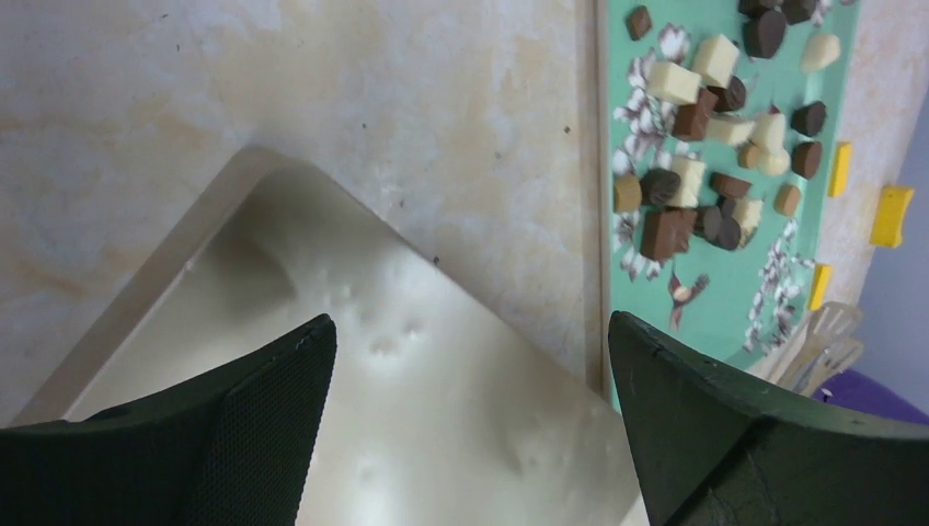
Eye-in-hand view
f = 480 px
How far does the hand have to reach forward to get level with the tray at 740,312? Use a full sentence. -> The forward offset of the tray at 740,312 from the gripper's fingertips along the gripper's pointing direction is 0.18 metres.
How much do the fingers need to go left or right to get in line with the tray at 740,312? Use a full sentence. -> The left-right offset of the tray at 740,312 with respect to the end effector is 0.27 metres right.
